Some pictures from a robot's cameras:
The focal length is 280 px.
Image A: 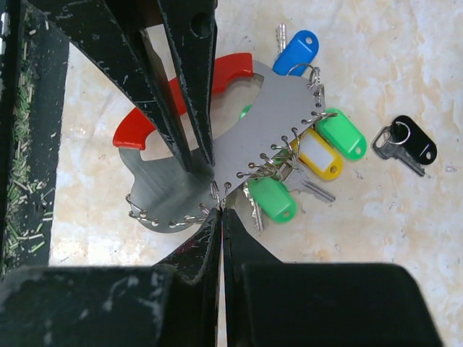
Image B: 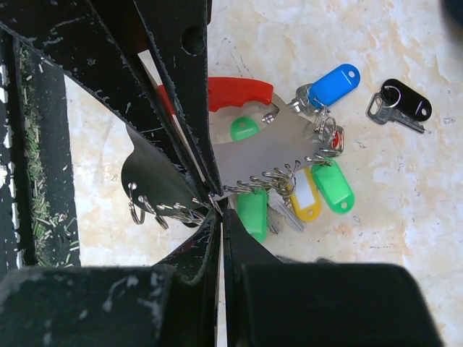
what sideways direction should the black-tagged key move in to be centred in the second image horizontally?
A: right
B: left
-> B
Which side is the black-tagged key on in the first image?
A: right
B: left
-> A
